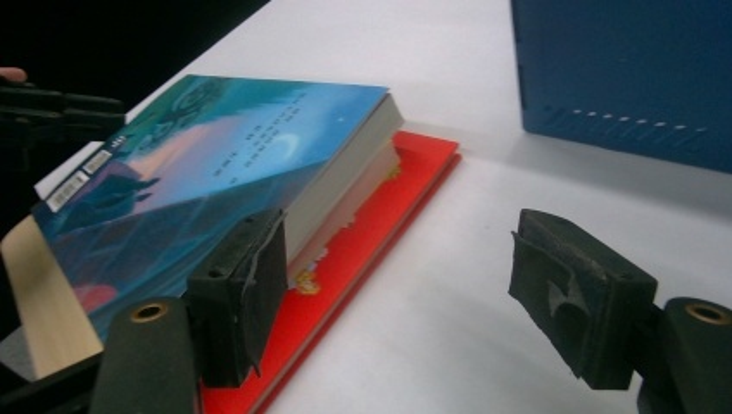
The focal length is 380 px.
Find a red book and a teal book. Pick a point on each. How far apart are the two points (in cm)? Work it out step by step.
Red book: pixel (361, 242), depth: about 18.3 cm
Teal book: pixel (237, 144), depth: about 21.5 cm
Gap across the image: about 8.9 cm
Depth gap = 21.5 - 18.3 = 3.2 cm
Distance = sqrt(gap across the image^2 + depth gap^2) = sqrt(8.9^2 + 3.2^2) = 9.5 cm
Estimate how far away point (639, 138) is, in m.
0.159
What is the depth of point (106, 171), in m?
0.266
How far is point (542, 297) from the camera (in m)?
0.086
